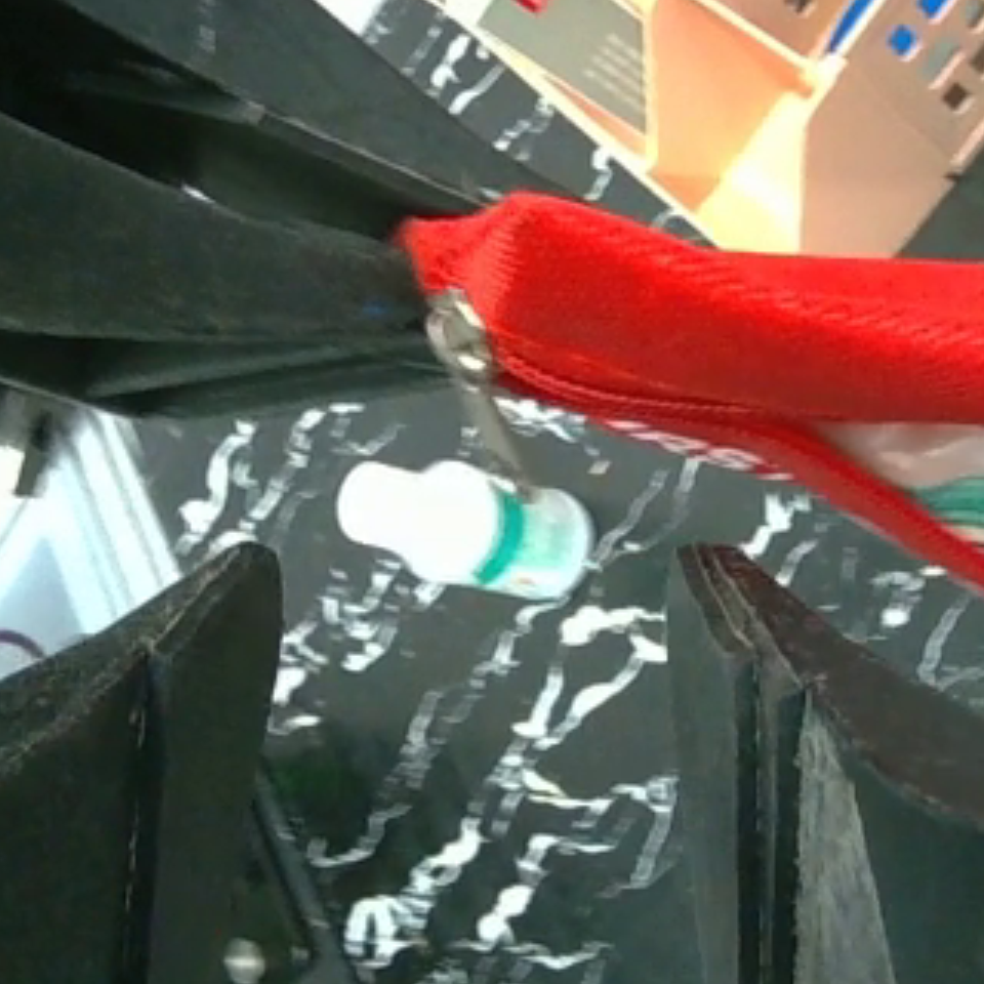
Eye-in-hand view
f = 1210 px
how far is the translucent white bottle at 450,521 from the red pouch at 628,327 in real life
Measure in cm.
32.2
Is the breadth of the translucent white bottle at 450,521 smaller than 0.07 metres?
yes
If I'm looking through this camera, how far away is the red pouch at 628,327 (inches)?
4.7
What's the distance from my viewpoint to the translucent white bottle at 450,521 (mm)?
436
